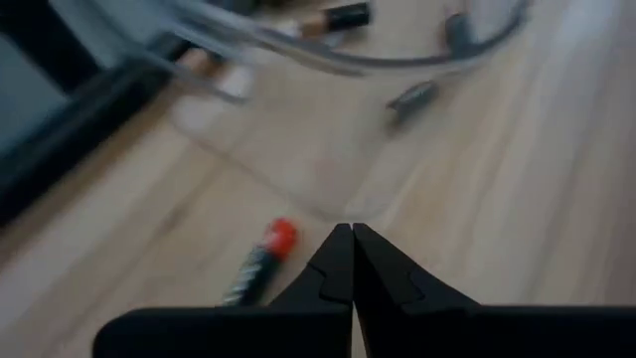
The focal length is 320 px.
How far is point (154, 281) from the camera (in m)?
0.14
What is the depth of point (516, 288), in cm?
14.0
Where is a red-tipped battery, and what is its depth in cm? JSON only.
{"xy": [270, 253], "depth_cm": 14.2}
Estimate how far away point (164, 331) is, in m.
0.03
